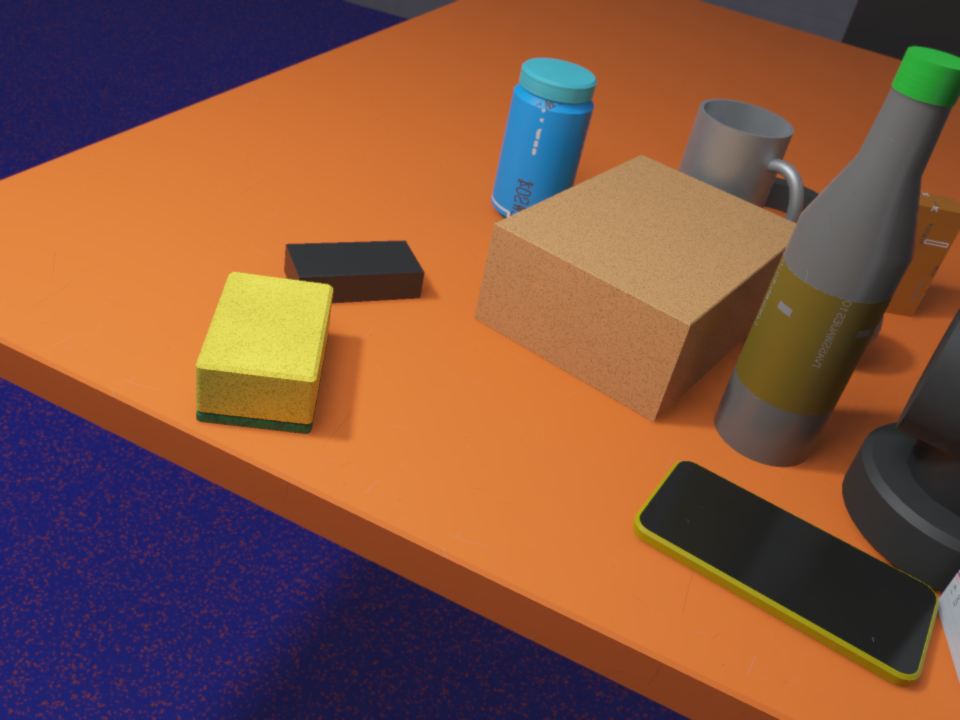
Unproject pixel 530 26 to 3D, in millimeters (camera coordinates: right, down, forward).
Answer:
(65, -428, 1173)

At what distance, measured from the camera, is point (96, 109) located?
8.659ft

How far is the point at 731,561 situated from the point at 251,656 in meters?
1.017

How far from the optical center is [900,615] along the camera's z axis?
44.3 centimetres

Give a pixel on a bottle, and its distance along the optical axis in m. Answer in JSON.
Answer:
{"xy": [838, 274], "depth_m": 0.460}

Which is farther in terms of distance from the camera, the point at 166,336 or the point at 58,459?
the point at 58,459

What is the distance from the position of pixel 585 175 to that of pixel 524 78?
0.572 feet

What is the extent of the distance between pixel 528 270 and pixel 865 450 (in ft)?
0.713

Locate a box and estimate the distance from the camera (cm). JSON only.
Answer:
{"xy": [633, 280], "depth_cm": 53.2}

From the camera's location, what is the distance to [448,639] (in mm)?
1389

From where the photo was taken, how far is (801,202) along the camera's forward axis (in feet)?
2.151

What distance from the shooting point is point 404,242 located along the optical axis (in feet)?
2.036

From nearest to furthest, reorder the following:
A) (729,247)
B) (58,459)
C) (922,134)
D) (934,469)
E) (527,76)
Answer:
(922,134) < (934,469) < (729,247) < (527,76) < (58,459)

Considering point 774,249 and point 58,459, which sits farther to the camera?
point 58,459

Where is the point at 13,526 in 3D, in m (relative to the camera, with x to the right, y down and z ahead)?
(-0.720, 0.257, 1.411)

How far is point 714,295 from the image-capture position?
1.755 feet

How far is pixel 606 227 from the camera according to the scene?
0.581 metres

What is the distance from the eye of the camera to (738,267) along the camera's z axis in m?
0.570

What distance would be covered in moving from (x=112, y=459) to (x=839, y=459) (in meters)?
1.320
